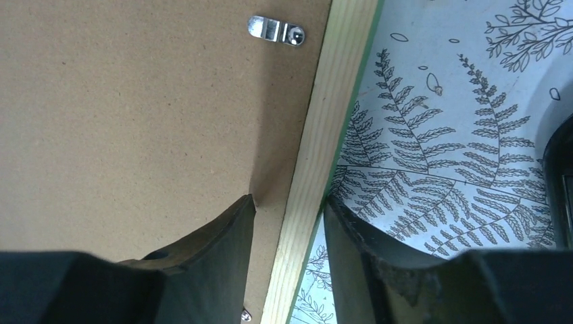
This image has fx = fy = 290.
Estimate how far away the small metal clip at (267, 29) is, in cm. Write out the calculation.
Real size ≈ 2.5 cm
Edge pixels: (247, 24), (304, 38)
Apparent size = sqrt((304 - 247)^2 + (38 - 24)^2) = 59 px
Distance = focal length * real size / apparent size = 290 * 2.5 / 59 = 12.3 cm
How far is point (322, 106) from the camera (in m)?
0.127
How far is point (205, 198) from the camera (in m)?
0.171
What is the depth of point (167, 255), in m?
0.074
